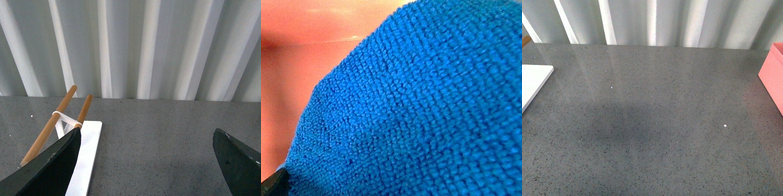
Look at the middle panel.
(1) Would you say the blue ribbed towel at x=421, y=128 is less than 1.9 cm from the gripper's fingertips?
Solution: no
